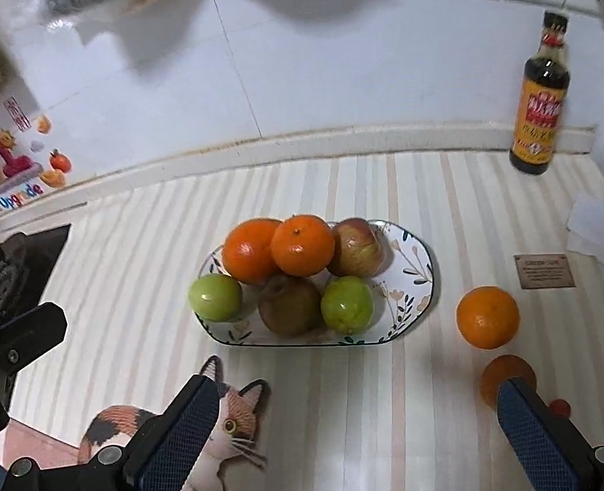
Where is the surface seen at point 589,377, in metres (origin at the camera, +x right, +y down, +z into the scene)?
(0.295, 0.133, 0.267)

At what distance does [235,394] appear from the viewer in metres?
0.362

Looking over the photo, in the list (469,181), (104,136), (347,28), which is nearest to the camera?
(347,28)

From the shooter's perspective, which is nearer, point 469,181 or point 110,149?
point 469,181

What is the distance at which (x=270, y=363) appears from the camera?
0.374 meters

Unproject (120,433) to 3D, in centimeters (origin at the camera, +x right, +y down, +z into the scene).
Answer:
(-23.6, 22.1, 36.1)

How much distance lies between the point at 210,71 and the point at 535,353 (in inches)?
21.61

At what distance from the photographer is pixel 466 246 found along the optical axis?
0.404 m

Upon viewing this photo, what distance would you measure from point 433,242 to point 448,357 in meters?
0.149

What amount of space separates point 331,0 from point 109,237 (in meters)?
0.517

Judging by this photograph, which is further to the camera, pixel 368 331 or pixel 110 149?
pixel 110 149

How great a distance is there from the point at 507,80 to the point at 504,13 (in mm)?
108

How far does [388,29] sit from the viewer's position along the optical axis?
393mm

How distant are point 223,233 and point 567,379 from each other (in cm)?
47.7

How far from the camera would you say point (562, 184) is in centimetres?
42.8

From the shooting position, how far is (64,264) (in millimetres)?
588

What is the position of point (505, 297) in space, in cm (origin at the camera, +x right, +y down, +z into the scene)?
(19.7, 4.8, 30.6)

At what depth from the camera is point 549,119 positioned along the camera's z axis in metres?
0.370

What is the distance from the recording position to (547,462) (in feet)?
0.196

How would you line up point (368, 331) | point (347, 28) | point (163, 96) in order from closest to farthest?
point (368, 331)
point (347, 28)
point (163, 96)

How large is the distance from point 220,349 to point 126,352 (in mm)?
149

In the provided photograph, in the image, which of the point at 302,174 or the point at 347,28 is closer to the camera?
the point at 347,28

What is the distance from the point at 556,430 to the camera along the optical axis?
64mm
